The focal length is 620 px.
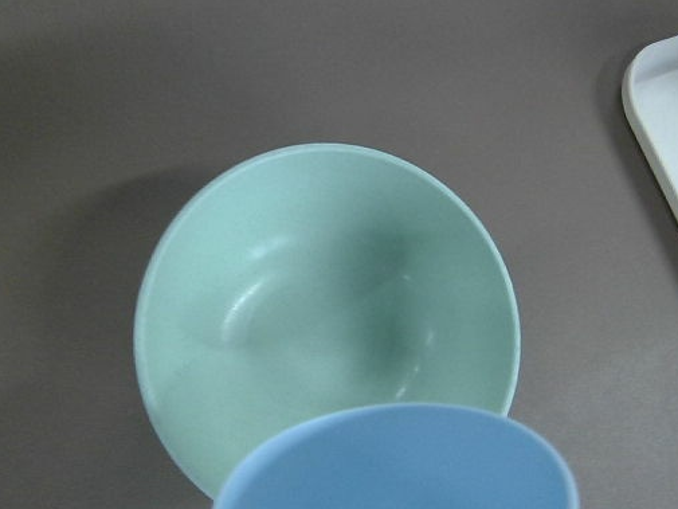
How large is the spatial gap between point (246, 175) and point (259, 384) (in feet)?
0.282

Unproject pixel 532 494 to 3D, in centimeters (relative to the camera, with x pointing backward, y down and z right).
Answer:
(-15.4, 6.1, 4.9)

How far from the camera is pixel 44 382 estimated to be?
9.29 inches

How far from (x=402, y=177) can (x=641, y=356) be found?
164mm

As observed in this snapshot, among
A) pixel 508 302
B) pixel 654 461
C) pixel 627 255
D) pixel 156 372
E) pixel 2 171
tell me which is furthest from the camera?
pixel 627 255

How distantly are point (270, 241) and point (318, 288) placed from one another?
0.029 m

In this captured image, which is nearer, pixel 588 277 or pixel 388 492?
pixel 388 492

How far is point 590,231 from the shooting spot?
31.5 cm

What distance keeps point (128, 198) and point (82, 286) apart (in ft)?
0.133

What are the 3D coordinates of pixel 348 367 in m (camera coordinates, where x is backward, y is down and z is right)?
(-0.261, 0.047, 0.004)

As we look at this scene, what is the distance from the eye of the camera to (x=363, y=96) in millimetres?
301

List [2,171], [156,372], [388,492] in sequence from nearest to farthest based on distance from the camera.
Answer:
[388,492], [156,372], [2,171]

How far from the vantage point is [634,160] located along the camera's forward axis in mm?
333

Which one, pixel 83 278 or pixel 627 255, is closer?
pixel 83 278

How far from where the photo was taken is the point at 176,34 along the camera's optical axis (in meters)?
0.285

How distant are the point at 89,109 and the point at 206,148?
0.163ft

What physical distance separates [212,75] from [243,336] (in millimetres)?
118

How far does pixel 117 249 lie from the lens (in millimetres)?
255

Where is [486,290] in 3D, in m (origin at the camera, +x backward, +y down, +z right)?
(-0.237, 0.014, 0.056)

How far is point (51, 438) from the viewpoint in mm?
232

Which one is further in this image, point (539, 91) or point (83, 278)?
point (539, 91)

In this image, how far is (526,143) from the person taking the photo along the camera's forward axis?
318 mm

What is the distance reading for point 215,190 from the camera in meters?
0.214
